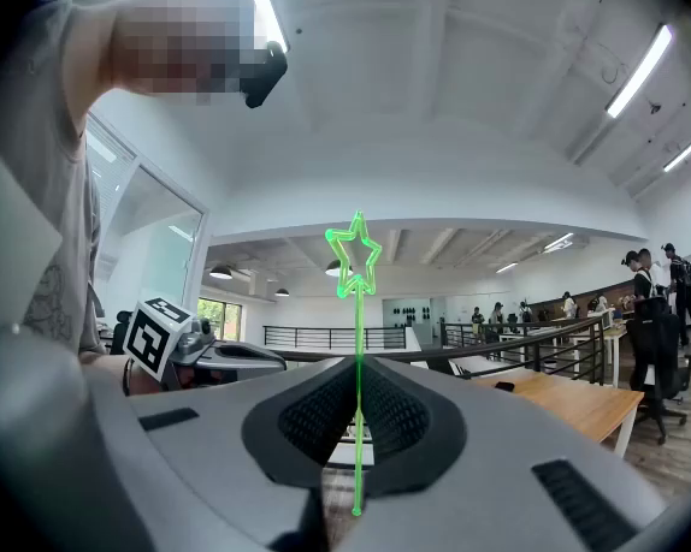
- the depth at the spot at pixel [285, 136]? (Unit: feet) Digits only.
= 6.9
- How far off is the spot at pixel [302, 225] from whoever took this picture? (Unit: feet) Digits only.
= 5.5
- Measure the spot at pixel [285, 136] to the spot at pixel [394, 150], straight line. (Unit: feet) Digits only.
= 5.0
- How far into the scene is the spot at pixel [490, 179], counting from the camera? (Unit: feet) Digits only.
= 4.9
